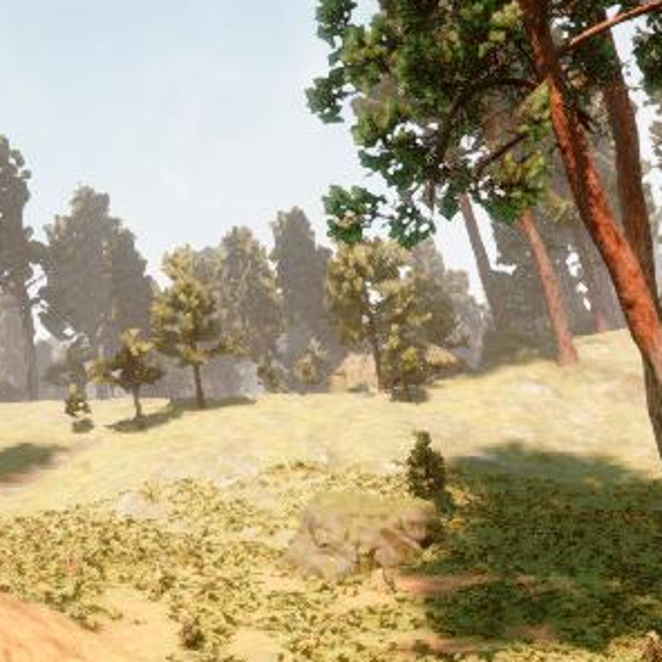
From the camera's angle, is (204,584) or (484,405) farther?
(484,405)

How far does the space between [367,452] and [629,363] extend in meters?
30.3

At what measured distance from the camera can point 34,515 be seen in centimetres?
3499

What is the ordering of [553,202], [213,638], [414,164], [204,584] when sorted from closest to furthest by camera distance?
[414,164] → [213,638] → [204,584] → [553,202]

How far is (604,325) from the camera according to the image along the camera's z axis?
268ft

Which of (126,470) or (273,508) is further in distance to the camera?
(126,470)

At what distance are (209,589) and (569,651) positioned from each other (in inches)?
399

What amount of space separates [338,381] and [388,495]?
41686mm

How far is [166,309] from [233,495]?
1054 inches

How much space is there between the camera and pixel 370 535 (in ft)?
83.2

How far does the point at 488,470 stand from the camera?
3779 cm

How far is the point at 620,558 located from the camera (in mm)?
23932

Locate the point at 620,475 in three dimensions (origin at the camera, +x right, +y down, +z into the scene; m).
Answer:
(15.04, 7.67, 38.26)

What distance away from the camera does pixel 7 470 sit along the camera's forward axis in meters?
41.9

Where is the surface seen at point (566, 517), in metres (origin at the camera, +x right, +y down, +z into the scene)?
(9.30, 7.53, 28.92)

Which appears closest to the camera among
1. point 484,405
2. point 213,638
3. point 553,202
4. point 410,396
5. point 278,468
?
point 213,638

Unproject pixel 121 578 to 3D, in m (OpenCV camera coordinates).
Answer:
(-6.50, 7.68, 21.53)

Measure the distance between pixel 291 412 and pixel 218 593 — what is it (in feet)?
98.9

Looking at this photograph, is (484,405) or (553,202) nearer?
(484,405)

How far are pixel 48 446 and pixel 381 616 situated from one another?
33567mm

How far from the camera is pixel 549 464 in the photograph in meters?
41.4

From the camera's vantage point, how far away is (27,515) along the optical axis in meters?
35.1

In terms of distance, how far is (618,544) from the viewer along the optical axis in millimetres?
25800
